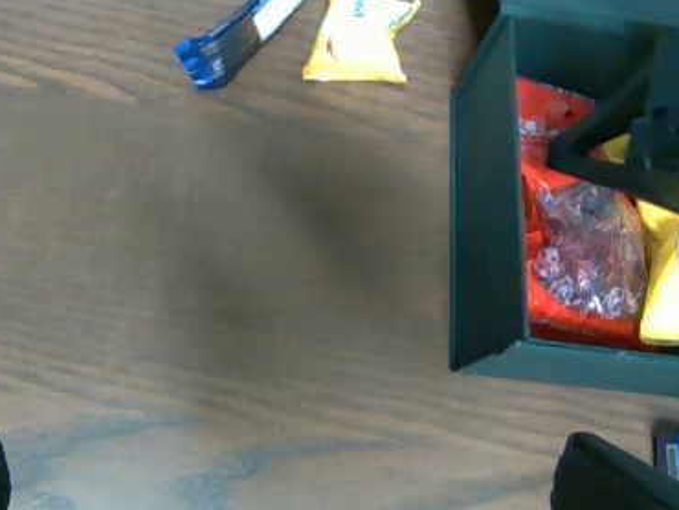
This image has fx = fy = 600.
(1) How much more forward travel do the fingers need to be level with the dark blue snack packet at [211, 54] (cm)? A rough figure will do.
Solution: approximately 30 centimetres
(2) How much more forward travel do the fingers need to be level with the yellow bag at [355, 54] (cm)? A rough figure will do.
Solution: approximately 31 centimetres
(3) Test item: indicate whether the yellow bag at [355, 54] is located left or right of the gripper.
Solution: right
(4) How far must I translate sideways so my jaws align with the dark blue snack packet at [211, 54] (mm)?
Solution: left 39 millimetres
